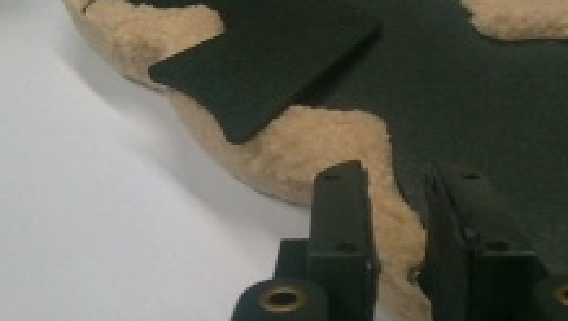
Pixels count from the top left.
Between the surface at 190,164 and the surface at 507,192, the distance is 113mm.
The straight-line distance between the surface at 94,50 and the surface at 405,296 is 177mm.
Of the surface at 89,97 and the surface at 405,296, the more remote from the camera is the surface at 89,97.
